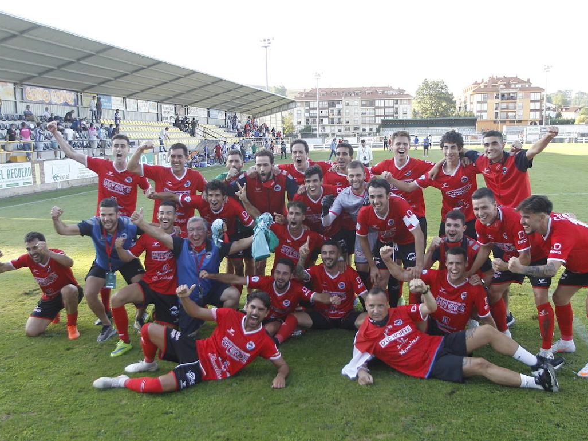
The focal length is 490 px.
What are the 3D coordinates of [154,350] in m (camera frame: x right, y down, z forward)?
(-1.34, 1.25, 4.79)

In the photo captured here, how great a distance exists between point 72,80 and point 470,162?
2585cm

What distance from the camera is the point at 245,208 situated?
6513 mm

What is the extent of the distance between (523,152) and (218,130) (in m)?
42.0

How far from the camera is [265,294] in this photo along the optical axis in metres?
4.63

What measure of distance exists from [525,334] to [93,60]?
962 inches

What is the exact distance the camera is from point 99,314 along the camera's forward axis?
228 inches

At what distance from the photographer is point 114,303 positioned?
212 inches

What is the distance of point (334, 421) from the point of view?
3.77 metres

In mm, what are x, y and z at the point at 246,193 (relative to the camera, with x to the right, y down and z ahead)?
(-663, -374, 6921)

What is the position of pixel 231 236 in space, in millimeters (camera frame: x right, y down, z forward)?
(-854, 224, 6789)

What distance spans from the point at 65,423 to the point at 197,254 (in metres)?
2.18

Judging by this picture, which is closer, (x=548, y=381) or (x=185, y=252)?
(x=548, y=381)

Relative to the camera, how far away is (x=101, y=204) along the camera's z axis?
5654mm

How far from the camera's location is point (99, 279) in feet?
19.1

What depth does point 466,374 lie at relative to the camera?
14.1ft

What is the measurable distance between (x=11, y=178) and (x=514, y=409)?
2000 cm

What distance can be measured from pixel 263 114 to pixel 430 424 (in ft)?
171

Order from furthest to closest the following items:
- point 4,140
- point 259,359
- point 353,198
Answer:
point 4,140, point 353,198, point 259,359

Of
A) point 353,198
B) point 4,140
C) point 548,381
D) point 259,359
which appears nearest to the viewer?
point 548,381

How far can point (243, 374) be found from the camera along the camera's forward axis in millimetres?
4707

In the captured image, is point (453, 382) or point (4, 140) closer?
point (453, 382)

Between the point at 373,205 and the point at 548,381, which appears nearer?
the point at 548,381
